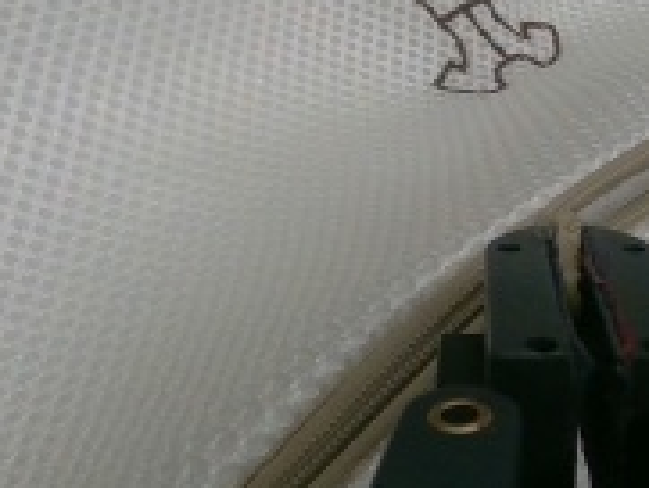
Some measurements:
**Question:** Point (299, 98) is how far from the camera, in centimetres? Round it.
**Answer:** Point (299, 98) sits about 21 centimetres away.

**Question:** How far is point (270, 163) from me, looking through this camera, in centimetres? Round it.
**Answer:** Close to 20 centimetres.

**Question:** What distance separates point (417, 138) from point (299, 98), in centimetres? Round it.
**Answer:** My estimate is 3 centimetres.

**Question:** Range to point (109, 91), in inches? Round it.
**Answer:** I'd say 8 inches.

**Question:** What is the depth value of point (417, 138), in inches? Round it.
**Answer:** 8 inches, roughly.

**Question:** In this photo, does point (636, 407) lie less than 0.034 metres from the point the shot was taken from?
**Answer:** No

